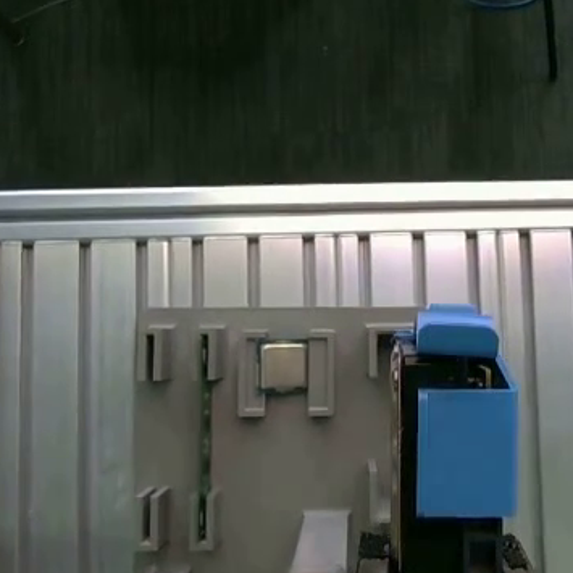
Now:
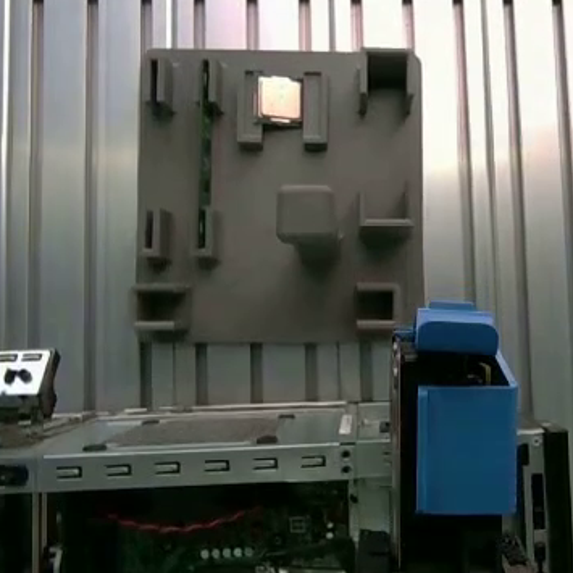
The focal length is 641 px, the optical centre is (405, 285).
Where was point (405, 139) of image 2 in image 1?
hidden
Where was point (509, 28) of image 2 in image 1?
[526, 269]
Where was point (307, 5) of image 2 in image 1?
[312, 250]
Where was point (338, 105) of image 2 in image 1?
[345, 369]
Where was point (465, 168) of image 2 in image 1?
hidden
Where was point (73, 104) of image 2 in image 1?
[65, 367]
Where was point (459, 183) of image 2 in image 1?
hidden
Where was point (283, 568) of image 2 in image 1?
out of view
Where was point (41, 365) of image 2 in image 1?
out of view
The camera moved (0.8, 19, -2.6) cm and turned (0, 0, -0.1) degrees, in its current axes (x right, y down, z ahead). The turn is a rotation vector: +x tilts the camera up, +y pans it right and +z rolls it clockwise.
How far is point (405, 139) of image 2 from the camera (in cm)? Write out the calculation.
Same point in image 1: hidden, so can't triangulate
Depth ≈ 47.8 cm
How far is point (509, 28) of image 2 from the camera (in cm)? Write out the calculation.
Same point in image 1: (526, 269)
Lens distortion: small
With the camera's turn undone = (526, 269) rotated by (0, 0, 0.1) degrees = (526, 269)
Parallax in y = 269 − 28 = 241 px
Pixels from centre = 269 − 285 = -16 px
Depth = (focal length × move down − pixels from centre × move ahead) ÷ parallax = (641 × 19 − (-16) × (-2.6)) ÷ 241 = (12179 − 41.6) ÷ 241 = 12137.4 ÷ 241 = 50.4 cm
